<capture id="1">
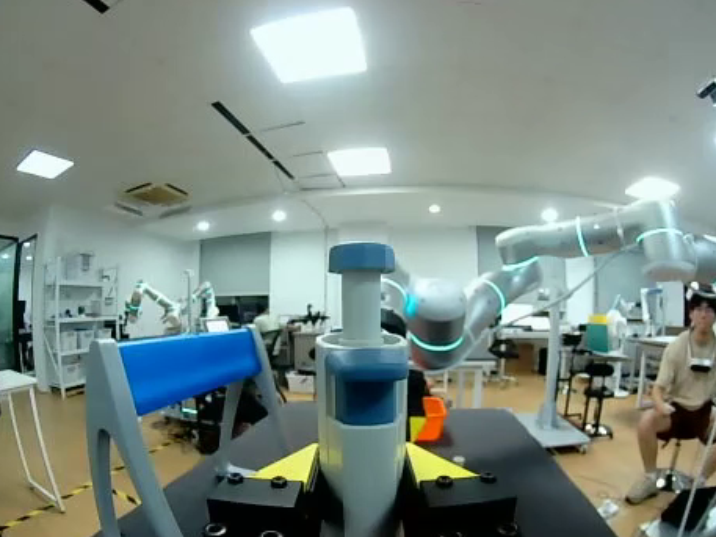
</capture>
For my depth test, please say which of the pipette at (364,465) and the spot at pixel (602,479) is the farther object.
The spot at pixel (602,479)

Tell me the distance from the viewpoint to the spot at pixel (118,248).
Roughly 4.26 m

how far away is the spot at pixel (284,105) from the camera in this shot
Roughly 2.36 m

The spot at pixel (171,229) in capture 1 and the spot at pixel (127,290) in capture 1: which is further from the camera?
The spot at pixel (171,229) in capture 1

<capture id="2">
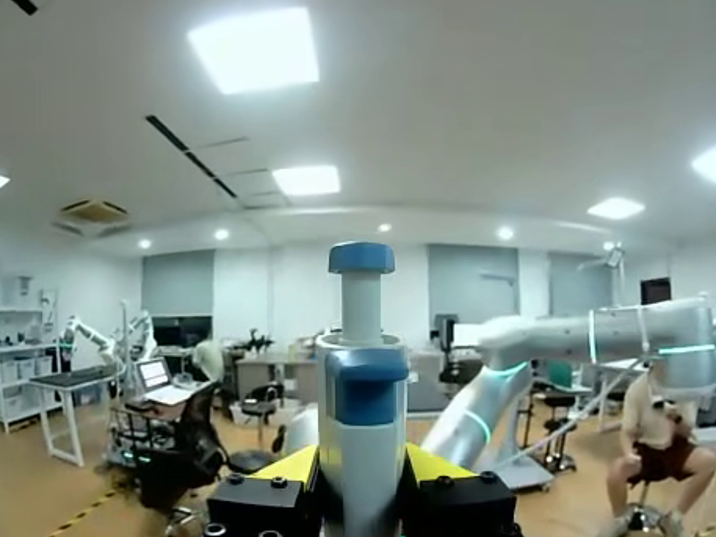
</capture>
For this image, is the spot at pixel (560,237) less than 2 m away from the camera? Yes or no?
No

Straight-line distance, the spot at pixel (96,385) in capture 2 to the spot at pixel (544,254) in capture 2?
Roughly 7.91 m

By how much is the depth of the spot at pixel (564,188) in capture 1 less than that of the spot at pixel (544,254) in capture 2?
1.86 m

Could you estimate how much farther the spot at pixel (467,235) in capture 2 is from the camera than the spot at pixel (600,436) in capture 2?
Roughly 2.42 m

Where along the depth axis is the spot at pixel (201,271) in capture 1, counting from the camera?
Roughly 6.00 m

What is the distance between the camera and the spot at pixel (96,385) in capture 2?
Roughly 3.59 m

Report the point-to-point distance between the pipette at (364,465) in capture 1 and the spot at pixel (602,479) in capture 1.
Roughly 2.34 m

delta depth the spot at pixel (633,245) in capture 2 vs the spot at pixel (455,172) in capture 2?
Roughly 1.24 m

